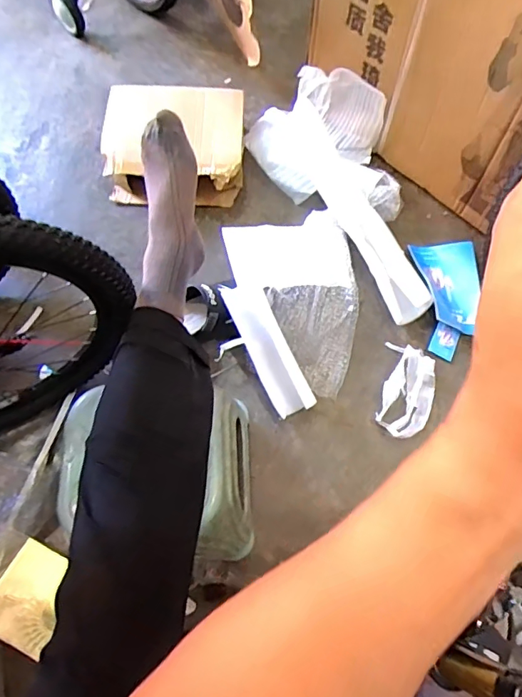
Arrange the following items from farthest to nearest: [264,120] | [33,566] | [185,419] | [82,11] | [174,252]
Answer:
1. [82,11]
2. [264,120]
3. [33,566]
4. [174,252]
5. [185,419]

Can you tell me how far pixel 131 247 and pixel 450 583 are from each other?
1.037m

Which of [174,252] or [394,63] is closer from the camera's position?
[174,252]

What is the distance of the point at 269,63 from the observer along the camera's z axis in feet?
4.431

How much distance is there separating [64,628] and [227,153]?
91.2 cm

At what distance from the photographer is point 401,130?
1.043m

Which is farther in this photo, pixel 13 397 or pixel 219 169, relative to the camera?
pixel 219 169

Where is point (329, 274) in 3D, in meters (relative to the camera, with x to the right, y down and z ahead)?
(0.140, -0.150, 0.967)

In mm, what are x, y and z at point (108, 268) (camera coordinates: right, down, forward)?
(-201, -106, 635)

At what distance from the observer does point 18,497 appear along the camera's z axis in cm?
75.6

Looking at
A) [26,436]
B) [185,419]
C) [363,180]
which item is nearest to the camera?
[185,419]

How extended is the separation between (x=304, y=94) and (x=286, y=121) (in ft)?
0.227

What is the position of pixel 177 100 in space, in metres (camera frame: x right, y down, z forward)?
(-0.186, -0.553, 1.066)

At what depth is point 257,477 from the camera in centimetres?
87.9

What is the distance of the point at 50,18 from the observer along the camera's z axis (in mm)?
1356

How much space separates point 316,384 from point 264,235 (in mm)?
346

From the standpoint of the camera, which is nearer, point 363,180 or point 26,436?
point 26,436

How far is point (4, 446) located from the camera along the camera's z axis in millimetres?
852

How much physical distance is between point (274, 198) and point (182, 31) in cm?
65.3

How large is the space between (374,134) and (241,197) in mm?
337

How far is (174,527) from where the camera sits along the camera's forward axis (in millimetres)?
570

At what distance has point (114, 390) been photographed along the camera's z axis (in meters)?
0.613

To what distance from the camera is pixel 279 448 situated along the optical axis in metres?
0.872
